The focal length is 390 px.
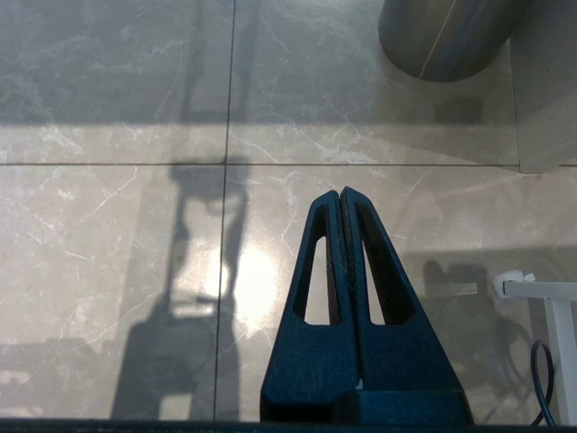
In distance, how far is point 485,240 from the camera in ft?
1.99

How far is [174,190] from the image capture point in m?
0.67

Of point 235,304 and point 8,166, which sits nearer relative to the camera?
point 235,304

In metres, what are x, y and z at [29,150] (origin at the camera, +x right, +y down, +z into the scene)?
(-0.459, -0.116, 0.702)

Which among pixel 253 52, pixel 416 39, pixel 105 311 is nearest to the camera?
pixel 416 39

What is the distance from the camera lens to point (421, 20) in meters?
0.55

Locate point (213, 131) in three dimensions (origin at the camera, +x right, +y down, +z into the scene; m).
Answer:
(-0.133, -0.147, 0.680)

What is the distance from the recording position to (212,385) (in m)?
0.61

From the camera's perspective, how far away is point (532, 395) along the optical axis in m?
0.57

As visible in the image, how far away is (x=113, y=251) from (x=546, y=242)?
0.71 metres

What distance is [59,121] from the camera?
2.318 feet

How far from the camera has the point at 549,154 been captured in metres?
0.54

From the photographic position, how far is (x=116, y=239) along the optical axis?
2.177 feet

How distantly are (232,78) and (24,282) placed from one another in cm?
49.3

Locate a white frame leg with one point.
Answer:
[559,300]

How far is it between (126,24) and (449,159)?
0.63m

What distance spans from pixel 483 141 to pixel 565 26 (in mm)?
193

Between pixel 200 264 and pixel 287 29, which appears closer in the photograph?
pixel 200 264
